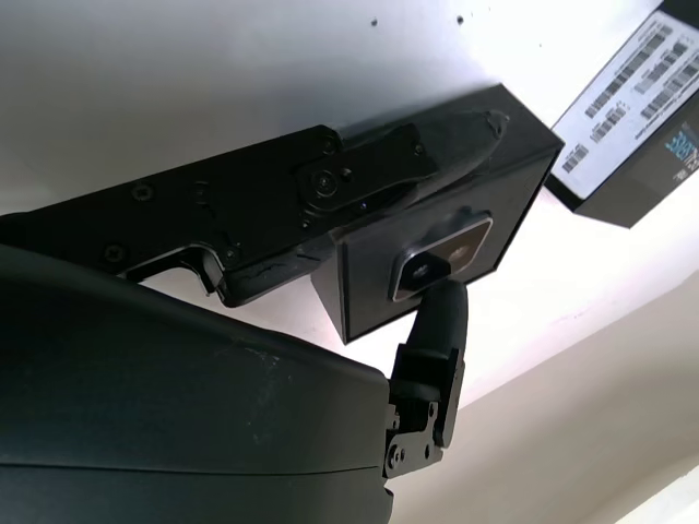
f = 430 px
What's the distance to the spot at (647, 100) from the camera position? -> ~0.203 m
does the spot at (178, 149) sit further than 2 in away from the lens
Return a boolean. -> True
